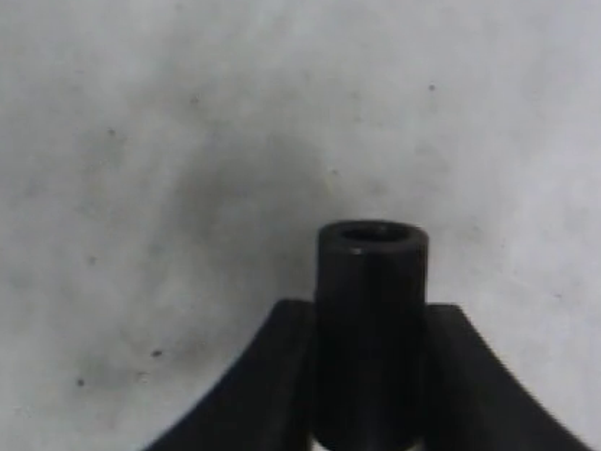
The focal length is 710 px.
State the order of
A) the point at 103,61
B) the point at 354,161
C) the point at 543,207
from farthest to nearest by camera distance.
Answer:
1. the point at 543,207
2. the point at 354,161
3. the point at 103,61

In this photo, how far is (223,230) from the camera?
0.426ft

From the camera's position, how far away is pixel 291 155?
13.0cm

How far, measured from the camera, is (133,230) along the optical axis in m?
0.12

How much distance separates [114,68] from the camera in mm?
114

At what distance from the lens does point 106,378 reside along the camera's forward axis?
13.0 cm

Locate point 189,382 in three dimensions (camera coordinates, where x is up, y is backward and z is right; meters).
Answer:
(-0.029, -0.137, -0.020)

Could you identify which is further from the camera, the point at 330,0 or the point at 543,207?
the point at 543,207

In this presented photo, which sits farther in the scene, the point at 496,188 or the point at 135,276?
the point at 496,188

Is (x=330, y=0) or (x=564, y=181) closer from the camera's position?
(x=330, y=0)

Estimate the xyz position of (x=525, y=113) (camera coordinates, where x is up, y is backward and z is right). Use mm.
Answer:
(24, -149, 48)

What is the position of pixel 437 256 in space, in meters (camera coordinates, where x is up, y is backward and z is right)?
(-0.007, -0.151, 0.029)

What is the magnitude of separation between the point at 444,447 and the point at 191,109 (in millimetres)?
66

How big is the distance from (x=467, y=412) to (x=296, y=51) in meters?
0.07

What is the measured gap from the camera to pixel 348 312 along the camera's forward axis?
0.11 m

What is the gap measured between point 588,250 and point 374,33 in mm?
80

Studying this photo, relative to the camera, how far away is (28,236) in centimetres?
11.7

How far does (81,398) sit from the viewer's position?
130 millimetres

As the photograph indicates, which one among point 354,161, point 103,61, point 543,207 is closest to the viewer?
point 103,61

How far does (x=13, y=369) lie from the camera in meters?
0.12

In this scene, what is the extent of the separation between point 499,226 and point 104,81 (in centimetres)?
8.8

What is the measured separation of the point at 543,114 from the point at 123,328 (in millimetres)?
96

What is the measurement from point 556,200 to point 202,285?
8.3 centimetres
